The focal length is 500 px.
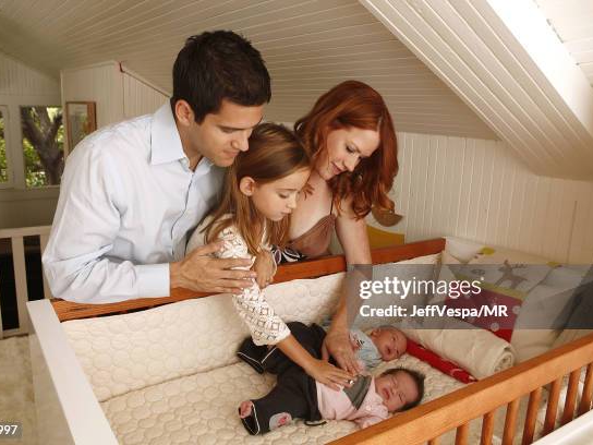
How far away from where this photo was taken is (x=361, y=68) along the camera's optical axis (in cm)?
198

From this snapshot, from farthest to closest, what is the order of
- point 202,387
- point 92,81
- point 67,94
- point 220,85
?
point 67,94, point 92,81, point 202,387, point 220,85

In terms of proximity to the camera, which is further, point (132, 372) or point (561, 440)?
point (132, 372)

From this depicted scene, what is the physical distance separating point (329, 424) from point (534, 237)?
3.77 ft

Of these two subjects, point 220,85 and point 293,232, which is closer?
point 220,85

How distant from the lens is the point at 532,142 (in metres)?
1.74

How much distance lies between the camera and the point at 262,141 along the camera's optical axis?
142 centimetres

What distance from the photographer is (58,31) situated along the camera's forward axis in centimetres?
390

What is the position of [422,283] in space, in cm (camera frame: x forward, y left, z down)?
(225, -57, 27)

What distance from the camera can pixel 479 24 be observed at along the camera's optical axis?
48.0 inches

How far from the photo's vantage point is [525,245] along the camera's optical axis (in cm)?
206

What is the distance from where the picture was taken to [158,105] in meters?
3.91

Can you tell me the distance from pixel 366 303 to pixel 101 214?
117 centimetres

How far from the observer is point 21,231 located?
111 inches

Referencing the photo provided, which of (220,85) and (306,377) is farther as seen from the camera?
(306,377)

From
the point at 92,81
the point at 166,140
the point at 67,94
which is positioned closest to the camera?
the point at 166,140

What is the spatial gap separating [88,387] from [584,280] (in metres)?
1.61

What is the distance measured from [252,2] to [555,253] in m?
1.51

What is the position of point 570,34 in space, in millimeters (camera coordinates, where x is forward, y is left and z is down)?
(1257, -685, -470)

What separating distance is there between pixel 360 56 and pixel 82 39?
2.86 meters

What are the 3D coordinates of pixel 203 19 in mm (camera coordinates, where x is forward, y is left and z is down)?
(2195, 413, -900)

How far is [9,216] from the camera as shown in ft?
21.5

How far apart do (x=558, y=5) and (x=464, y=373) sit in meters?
1.19
